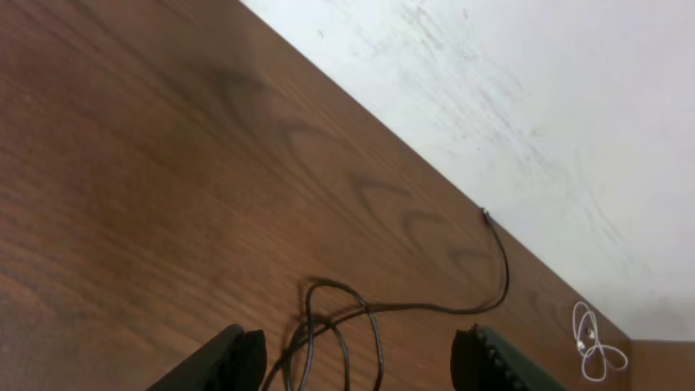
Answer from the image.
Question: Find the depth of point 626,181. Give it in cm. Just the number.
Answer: 50.2

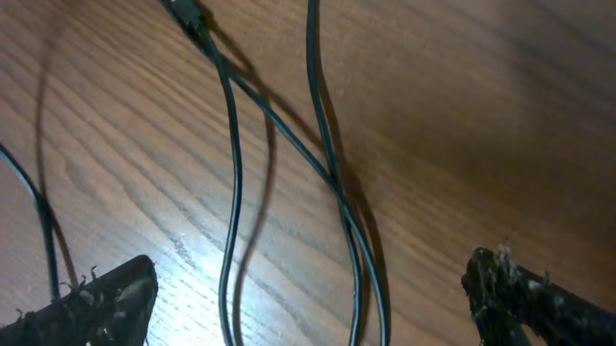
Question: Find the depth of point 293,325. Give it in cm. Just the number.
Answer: 18.1

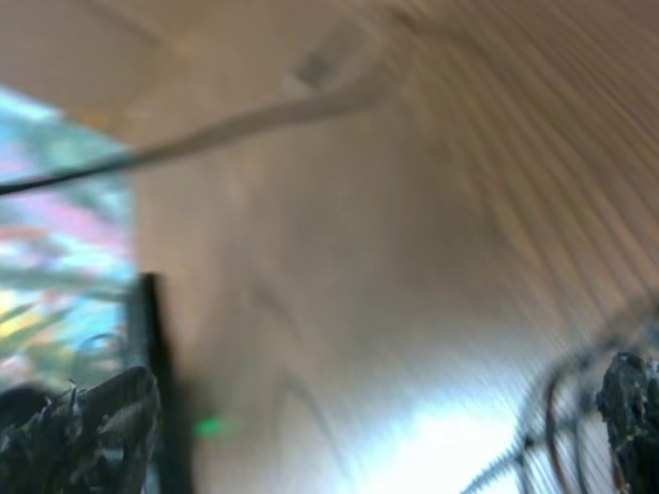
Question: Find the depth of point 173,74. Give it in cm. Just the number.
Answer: 72.7

